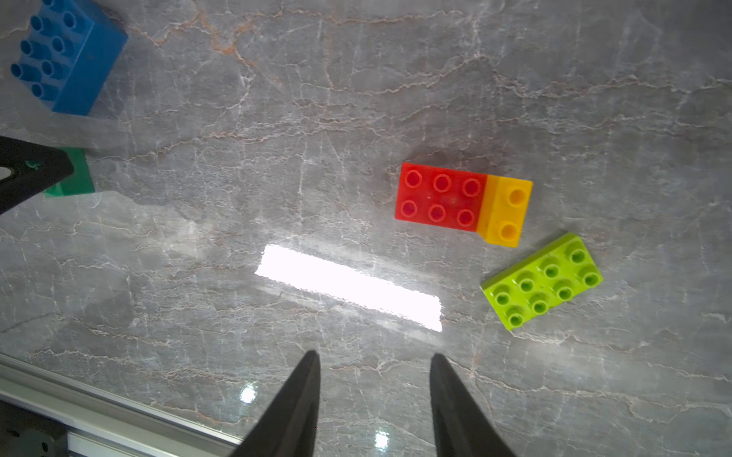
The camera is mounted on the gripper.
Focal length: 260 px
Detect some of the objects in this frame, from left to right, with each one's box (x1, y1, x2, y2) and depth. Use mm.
red toy brick: [395, 163, 487, 232], 148 mm
yellow toy brick: [476, 175, 533, 247], 126 mm
lime green toy brick: [481, 233, 604, 331], 157 mm

